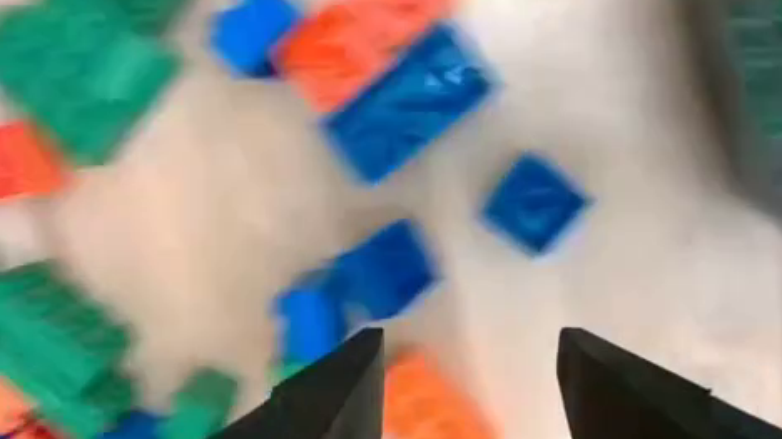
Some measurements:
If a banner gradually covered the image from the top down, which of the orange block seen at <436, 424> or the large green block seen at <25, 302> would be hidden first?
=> the large green block
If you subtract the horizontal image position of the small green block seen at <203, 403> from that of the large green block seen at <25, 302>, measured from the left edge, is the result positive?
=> no
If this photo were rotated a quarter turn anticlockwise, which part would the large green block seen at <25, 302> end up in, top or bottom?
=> bottom
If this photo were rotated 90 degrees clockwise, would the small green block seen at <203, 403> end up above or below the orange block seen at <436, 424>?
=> above
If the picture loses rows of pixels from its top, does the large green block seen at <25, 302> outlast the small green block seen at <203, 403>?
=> no
